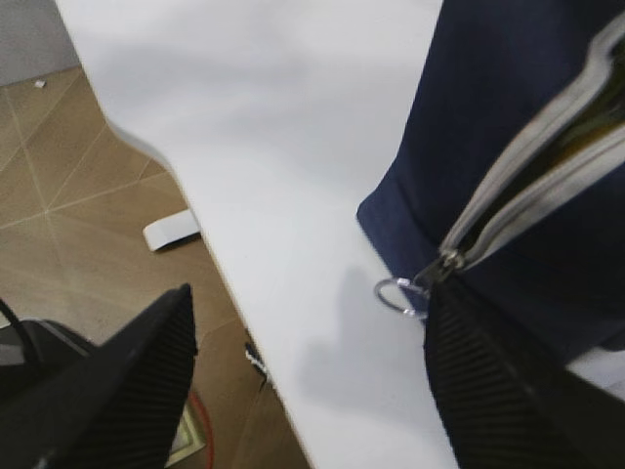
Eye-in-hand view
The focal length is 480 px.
Q1. Estimate depth: pixel (204, 258).
Options: 56.0 cm | 28.2 cm | 111.2 cm
A1. 111.2 cm

Q2. Estimate depth: pixel (111, 217).
Options: 76.9 cm | 161.4 cm | 233.9 cm | 111.4 cm
A2. 111.4 cm

Q3. Estimate depth: pixel (36, 111).
Options: 123.9 cm | 61.2 cm | 250.9 cm
A3. 123.9 cm

Q4. Estimate depth: pixel (63, 78).
Options: 84.1 cm | 203.5 cm | 316.5 cm | 130.8 cm
A4. 130.8 cm

Q5. Estimate depth: pixel (567, 186).
Options: 22.9 cm | 3.7 cm | 6.8 cm | 12.5 cm
A5. 12.5 cm

Q6. Estimate depth: pixel (159, 227).
Options: 194.3 cm | 111.7 cm
A6. 111.7 cm

